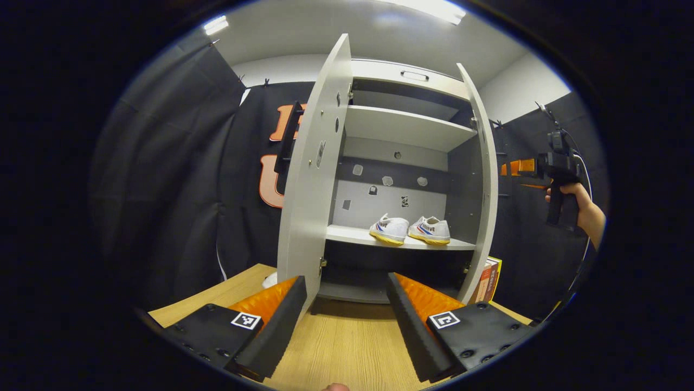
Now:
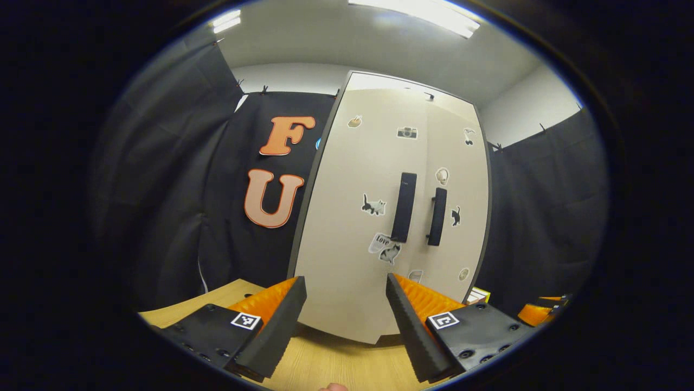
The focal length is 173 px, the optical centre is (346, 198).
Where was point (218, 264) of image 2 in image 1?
[236, 252]
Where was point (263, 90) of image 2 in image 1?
[265, 83]
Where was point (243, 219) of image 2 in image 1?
[259, 204]
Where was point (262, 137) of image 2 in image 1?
[270, 125]
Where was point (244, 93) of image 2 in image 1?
[246, 87]
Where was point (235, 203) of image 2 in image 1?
[250, 189]
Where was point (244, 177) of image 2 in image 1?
[257, 163]
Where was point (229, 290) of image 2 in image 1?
[247, 276]
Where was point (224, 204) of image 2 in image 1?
[239, 192]
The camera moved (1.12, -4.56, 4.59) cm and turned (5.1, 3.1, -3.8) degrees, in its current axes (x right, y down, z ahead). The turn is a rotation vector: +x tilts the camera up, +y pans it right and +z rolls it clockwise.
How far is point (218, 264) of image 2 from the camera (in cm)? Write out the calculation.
Match in image 1: (236, 252)
Lens distortion: too large to triangulate
Depth ≈ 70.8 cm
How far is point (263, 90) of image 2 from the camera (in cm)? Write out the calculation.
Match in image 1: (265, 83)
Lens distortion: too large to triangulate
Depth ≈ 94.2 cm
